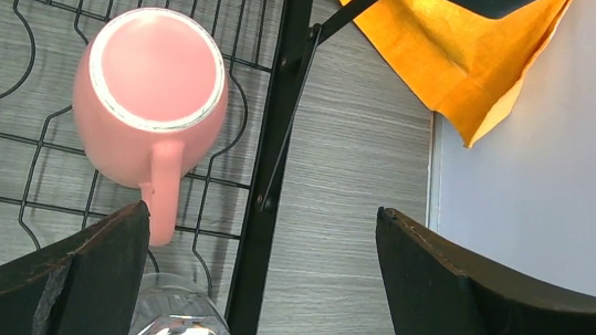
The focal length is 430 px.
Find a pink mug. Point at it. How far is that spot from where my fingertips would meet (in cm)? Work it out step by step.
Where the fingertips would meet: at (261, 216), depth ≈ 14.9 cm
Pink mug: at (150, 87), depth ≈ 18.6 cm
Forward = object depth − fingertip depth = 18.6 − 14.9 = 3.7 cm
Right of the fingertips ≈ -4.8 cm
Down from the fingertips ≈ -5.1 cm
Total distance = √(forward² + right² + down²) = √(3.7² + (-4.8)² + (-5.1)²) = 7.9 cm
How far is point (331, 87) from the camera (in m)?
0.365
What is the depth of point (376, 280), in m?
0.361
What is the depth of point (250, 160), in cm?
32.8
